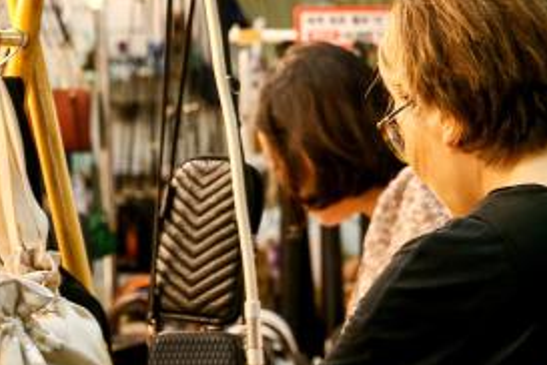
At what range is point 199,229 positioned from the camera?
2.76 m

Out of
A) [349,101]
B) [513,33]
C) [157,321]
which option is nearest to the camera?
[513,33]

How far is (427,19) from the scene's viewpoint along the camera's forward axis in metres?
2.04

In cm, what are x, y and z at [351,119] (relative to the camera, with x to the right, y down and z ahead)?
(18, -14, 375)

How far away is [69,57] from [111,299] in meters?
1.08

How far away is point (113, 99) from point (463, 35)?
5.77m

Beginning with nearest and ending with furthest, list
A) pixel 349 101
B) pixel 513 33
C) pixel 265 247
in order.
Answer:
pixel 513 33 → pixel 349 101 → pixel 265 247

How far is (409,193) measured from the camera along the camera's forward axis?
10.9 ft

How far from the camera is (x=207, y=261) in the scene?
2.74 metres

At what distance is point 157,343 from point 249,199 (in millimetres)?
590

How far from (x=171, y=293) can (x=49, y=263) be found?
973 millimetres

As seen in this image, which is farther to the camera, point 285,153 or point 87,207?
point 87,207

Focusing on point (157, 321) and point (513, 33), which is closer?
point (513, 33)

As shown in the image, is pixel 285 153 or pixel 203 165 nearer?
pixel 203 165

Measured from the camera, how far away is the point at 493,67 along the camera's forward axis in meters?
2.00

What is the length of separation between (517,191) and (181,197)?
98 cm

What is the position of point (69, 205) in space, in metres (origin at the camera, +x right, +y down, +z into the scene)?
(-0.26, 0.03, 2.09)

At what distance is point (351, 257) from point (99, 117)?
1.32 metres

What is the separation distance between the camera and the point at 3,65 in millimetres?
2025

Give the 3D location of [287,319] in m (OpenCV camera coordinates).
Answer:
(0.05, 0.48, 5.80)

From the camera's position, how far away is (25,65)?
204cm

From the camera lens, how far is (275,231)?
22.6 ft

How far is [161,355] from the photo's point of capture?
2548 millimetres
